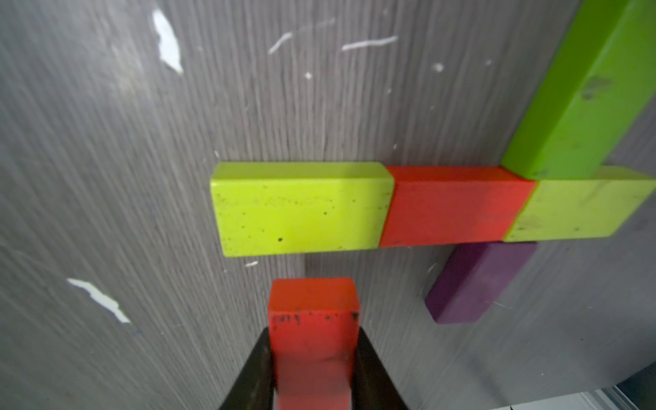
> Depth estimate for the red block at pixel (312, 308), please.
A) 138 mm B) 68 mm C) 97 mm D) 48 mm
B) 68 mm
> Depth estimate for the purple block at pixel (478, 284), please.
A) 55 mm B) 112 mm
B) 112 mm
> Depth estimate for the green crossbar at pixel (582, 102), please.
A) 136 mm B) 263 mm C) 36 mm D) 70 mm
D) 70 mm
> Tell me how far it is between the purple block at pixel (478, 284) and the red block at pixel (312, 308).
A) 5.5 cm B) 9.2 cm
B) 9.2 cm
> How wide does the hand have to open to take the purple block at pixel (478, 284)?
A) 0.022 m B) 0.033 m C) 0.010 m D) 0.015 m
B) 0.033 m
